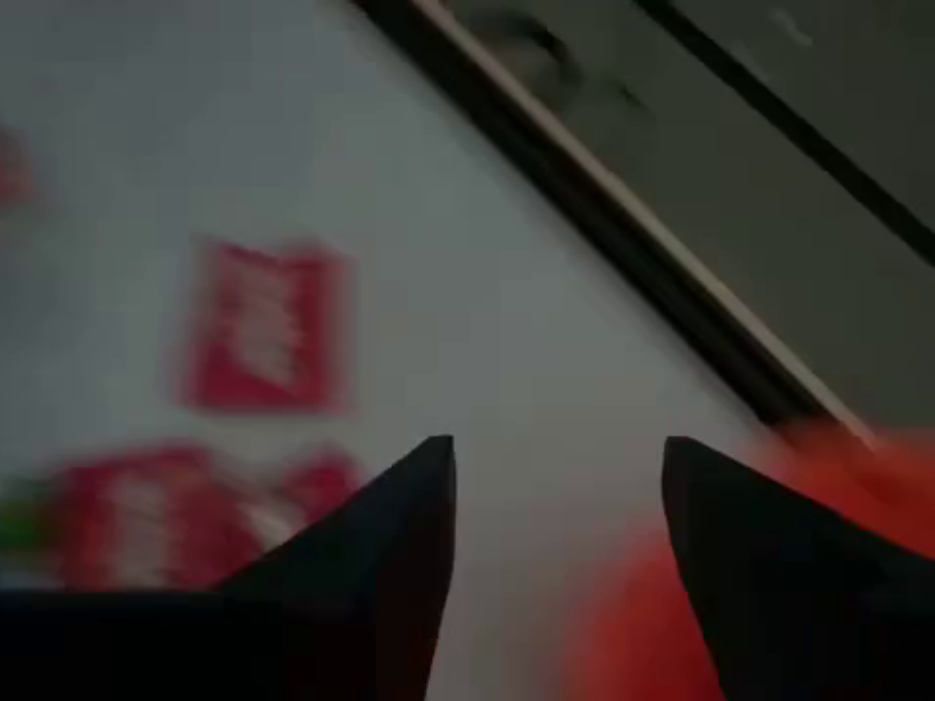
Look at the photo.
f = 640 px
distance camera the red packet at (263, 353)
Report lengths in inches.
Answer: 12.2 in
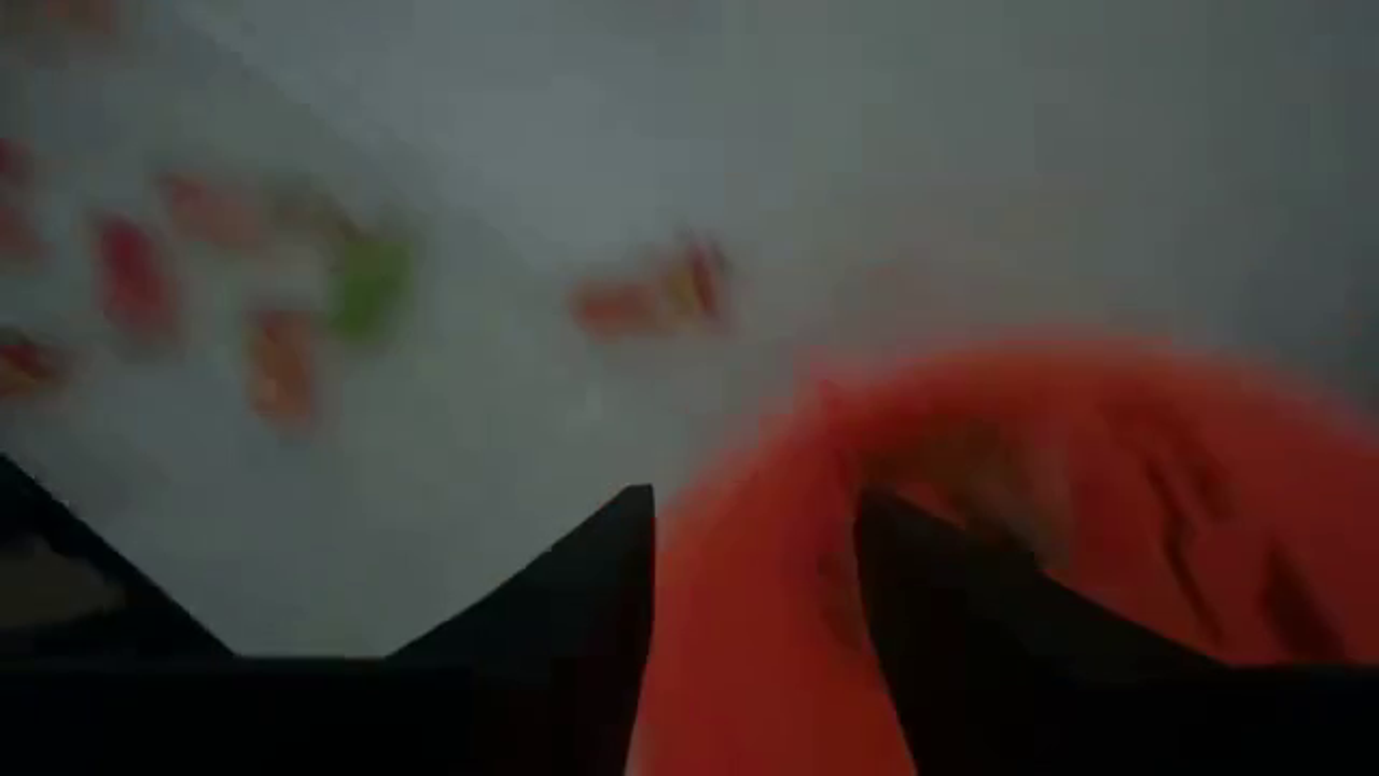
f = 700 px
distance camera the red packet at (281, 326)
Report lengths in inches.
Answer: 10.6 in
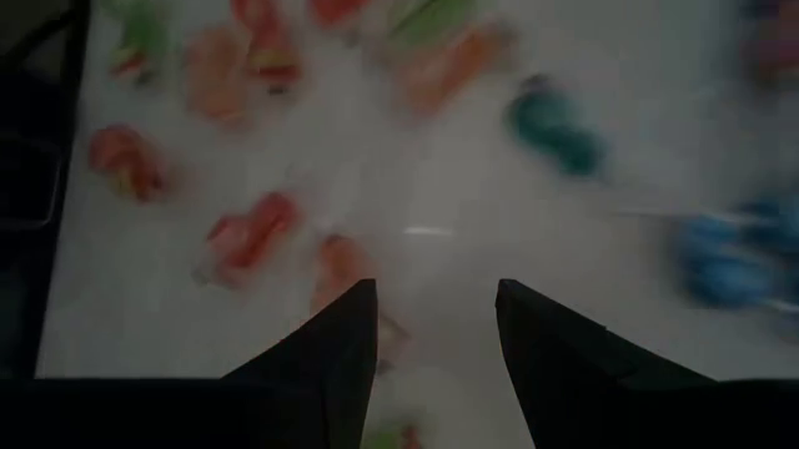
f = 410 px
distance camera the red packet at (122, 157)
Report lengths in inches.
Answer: 8.3 in
